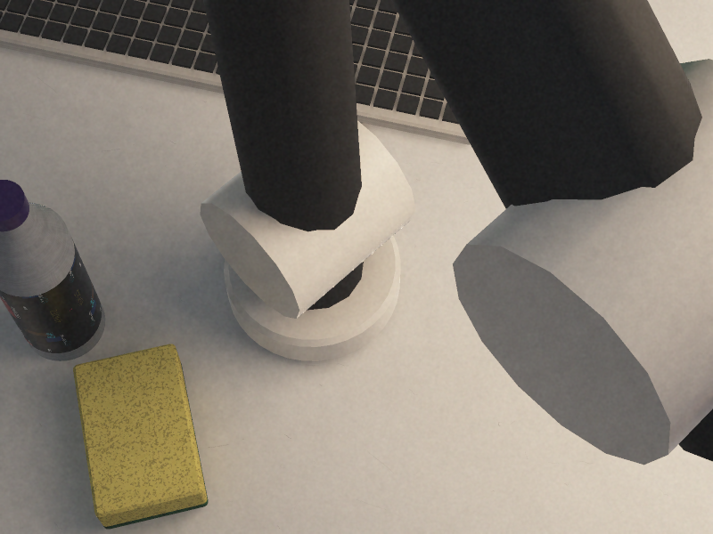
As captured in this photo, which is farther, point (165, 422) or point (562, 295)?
point (165, 422)

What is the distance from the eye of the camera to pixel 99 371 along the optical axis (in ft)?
2.905

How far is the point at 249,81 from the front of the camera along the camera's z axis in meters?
0.669

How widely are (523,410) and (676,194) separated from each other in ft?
1.695

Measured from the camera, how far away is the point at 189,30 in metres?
1.041

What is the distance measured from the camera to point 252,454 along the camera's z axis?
89.4cm

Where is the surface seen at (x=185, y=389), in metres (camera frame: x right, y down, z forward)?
(-0.124, 0.089, 0.906)

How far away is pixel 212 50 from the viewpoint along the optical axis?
1.032m

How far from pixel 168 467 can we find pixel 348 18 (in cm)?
35.2

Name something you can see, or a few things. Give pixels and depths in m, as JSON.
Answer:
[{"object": "bottle", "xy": [45, 279], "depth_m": 0.816}]

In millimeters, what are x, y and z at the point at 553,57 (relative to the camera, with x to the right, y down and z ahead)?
(64, -68, 402)

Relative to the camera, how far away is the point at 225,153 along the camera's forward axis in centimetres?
100.7

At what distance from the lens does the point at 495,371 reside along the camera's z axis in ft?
3.023

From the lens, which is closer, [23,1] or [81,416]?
[81,416]

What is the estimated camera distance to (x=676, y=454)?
2.927ft

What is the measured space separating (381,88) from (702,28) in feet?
0.929

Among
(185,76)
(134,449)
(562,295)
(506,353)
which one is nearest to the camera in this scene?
(562,295)

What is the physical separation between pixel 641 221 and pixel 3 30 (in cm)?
77.3
